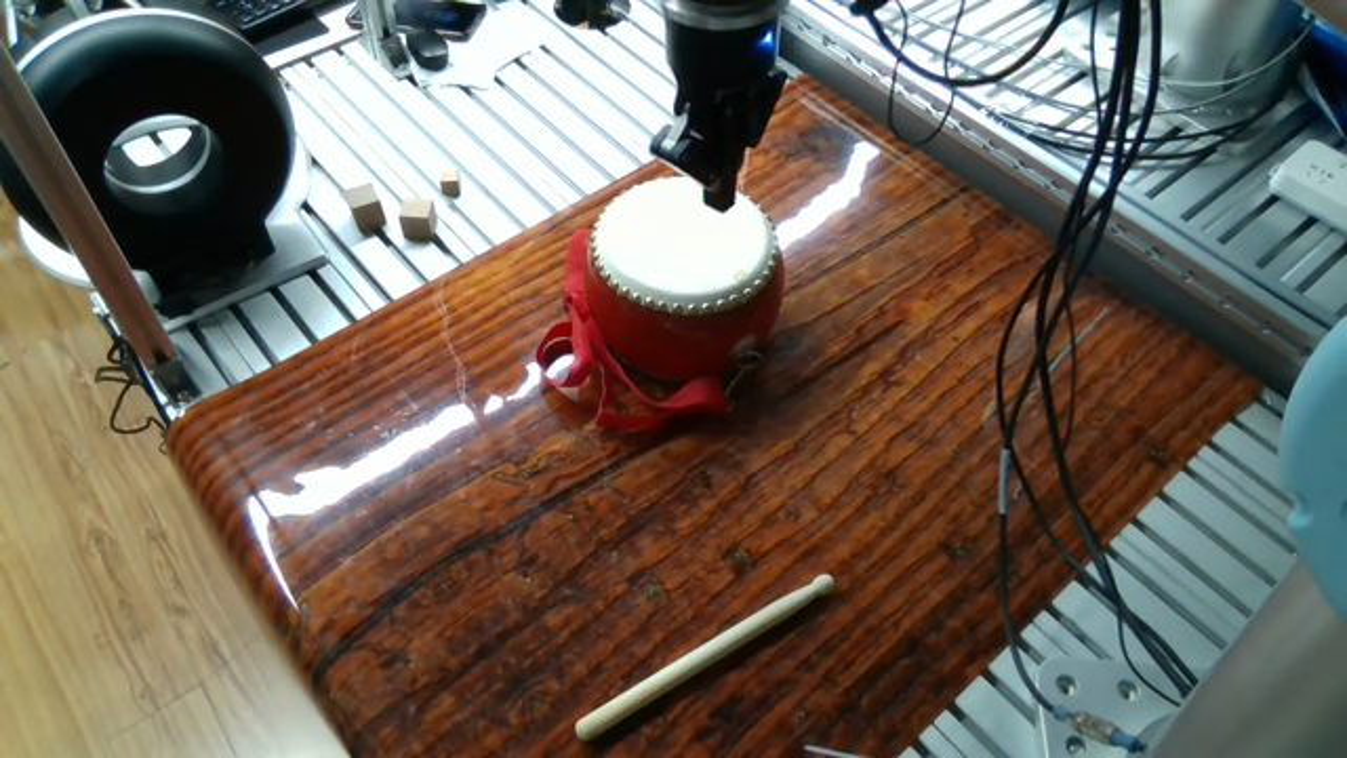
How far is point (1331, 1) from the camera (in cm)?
35.1
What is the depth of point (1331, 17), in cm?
36.1
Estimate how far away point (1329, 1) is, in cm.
35.3
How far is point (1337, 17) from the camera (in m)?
0.36
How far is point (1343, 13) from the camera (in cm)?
35.1
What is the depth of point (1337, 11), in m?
0.35
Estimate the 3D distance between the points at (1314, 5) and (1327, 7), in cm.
0.8
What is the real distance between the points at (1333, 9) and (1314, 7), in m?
0.01
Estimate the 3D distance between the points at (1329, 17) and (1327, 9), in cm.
0.6
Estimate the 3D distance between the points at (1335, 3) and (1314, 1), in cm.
1.2
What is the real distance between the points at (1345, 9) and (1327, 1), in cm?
0.8
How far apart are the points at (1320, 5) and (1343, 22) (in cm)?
1.1
